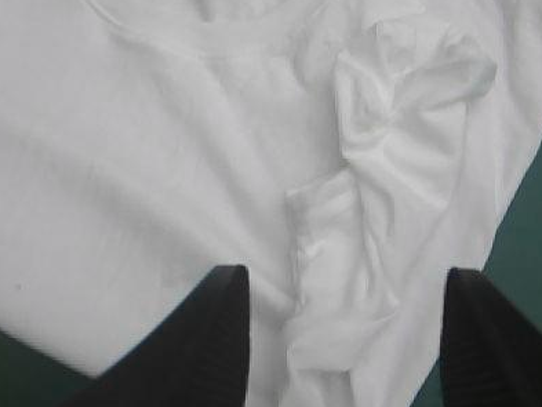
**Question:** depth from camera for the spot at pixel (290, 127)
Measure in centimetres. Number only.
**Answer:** 36.5

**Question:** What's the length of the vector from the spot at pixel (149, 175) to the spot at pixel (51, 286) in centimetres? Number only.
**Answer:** 7.1

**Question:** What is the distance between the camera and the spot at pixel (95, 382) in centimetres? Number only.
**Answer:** 8.6

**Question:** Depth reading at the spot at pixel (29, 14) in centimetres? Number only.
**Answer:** 40.9

